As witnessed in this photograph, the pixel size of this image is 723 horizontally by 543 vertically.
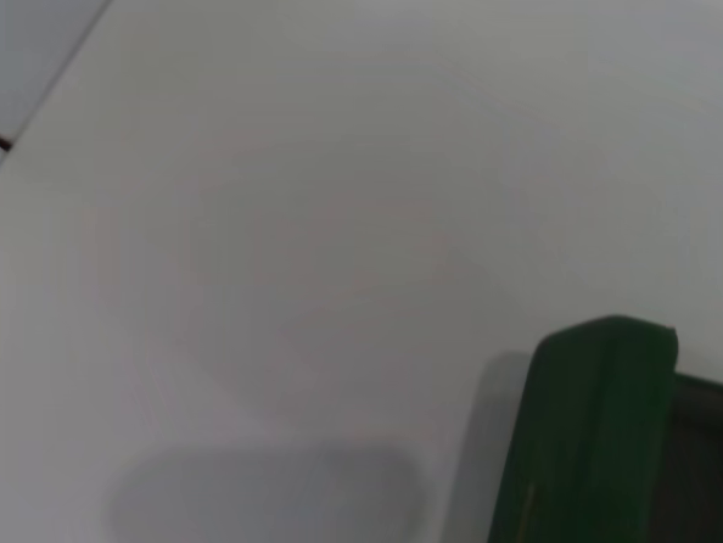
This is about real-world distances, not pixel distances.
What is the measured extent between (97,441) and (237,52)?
16.3 cm

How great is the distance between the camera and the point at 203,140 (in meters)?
0.30

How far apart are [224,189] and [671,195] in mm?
164

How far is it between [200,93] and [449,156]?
0.11m

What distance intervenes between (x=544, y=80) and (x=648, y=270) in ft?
0.27

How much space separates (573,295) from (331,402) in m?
0.09

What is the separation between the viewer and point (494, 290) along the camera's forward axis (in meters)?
0.26

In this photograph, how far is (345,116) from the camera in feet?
0.95

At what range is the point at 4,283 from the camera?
0.30m

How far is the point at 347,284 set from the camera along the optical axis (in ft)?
0.89

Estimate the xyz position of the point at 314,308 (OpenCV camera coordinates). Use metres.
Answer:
(-0.017, 0.014, 0.271)

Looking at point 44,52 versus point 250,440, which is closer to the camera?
point 250,440

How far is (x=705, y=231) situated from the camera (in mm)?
256

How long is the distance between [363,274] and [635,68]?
0.411ft

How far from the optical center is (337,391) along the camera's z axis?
262 millimetres

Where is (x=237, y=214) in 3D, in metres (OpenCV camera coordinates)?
(-0.048, -0.022, 0.287)

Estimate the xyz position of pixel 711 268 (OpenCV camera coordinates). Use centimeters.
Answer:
(11.7, -0.1, 25.2)

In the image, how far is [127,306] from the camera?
284 millimetres

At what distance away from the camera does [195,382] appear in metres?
0.27
